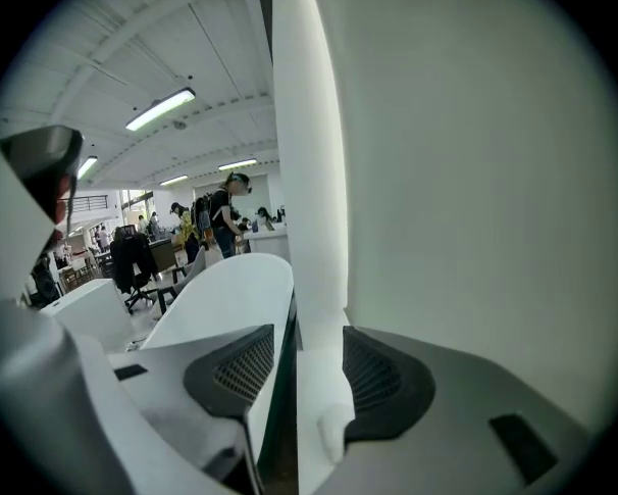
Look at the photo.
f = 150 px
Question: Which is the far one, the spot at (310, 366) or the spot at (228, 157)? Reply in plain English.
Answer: The spot at (228, 157), I'd say.

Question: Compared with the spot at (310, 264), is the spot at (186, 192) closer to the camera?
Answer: No

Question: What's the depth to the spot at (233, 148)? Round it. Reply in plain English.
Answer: Maybe 3.2 meters.

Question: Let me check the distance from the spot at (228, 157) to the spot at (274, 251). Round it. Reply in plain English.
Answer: I'd say 3.4 meters.

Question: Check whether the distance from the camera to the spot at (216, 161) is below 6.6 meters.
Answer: Yes

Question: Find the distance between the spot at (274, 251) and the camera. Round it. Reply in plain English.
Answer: Looks like 1.5 meters.

